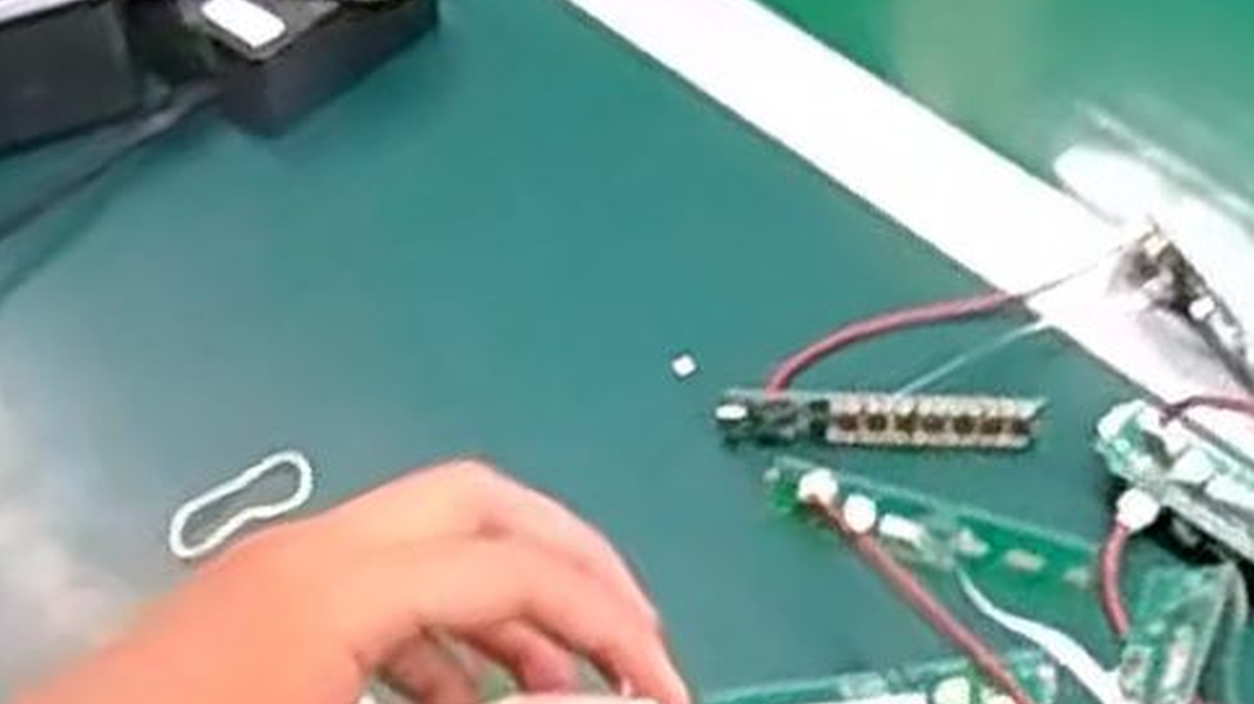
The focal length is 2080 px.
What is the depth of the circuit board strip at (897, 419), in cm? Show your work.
Edge pixels: (714, 415), (1042, 425)
Actual span ≈ 8.6 cm
Apparent span = sqrt((1042 - 714)^2 + (425 - 415)^2) = 328 px
Depth = focal length * actual span / apparent span = 2080 * 8.6 / 328 = 54.5 cm
